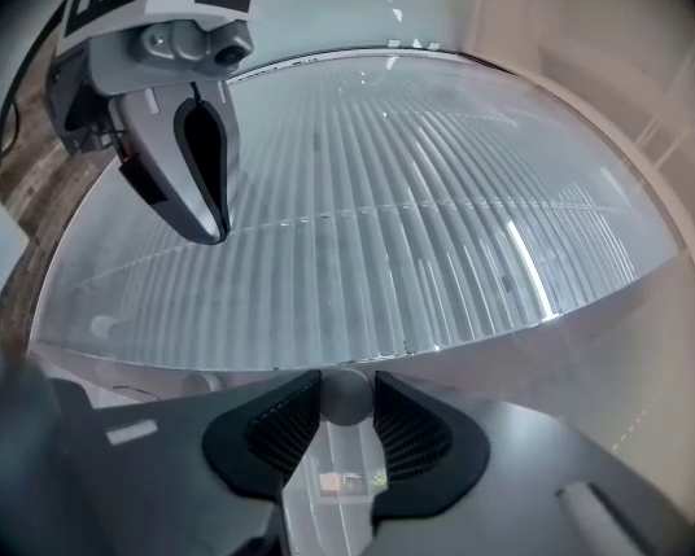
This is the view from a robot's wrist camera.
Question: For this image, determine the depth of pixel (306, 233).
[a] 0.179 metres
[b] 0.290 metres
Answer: a

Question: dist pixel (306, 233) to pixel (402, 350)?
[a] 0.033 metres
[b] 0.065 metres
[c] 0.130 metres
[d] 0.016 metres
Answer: c

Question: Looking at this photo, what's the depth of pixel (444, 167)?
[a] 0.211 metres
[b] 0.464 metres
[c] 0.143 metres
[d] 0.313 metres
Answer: a

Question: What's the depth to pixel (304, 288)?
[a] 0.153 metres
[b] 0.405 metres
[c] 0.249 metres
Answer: a

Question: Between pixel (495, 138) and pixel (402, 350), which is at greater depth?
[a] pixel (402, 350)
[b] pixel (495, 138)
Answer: b

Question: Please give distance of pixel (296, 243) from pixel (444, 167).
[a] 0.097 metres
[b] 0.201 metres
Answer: b

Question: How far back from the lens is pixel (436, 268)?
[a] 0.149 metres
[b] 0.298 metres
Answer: a

